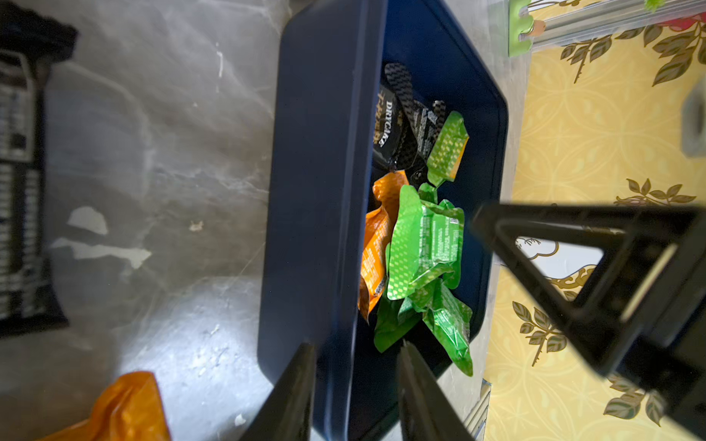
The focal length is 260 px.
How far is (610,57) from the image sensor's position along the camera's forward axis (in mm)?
493

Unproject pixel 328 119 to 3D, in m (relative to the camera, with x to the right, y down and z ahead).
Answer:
(-0.009, -0.035, 0.094)

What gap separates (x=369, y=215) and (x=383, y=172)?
0.111 feet

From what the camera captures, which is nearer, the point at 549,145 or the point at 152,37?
the point at 152,37

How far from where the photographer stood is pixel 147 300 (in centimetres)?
9.5

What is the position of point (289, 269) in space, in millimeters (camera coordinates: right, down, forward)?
(-28, 20, 111)

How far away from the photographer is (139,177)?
0.290 feet

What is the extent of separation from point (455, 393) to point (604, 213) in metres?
0.386

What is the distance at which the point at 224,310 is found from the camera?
11.7 cm

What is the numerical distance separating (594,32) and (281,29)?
0.698 metres

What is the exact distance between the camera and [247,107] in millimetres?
112

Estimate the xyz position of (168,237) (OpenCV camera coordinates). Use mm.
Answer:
(-70, 6, 97)

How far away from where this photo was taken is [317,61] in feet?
0.327

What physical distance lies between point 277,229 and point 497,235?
111 millimetres

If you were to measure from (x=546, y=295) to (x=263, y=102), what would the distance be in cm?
15.0

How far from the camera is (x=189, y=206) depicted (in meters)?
0.101

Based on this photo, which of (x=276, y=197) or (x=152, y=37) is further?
(x=276, y=197)

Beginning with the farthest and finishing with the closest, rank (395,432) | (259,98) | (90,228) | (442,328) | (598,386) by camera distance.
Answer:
(598,386), (395,432), (442,328), (259,98), (90,228)

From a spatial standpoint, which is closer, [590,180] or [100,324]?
[100,324]

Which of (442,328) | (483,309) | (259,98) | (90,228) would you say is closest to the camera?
(90,228)

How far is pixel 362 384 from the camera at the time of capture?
0.142 metres

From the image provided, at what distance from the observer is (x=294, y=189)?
109mm

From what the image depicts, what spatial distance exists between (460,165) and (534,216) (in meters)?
0.123
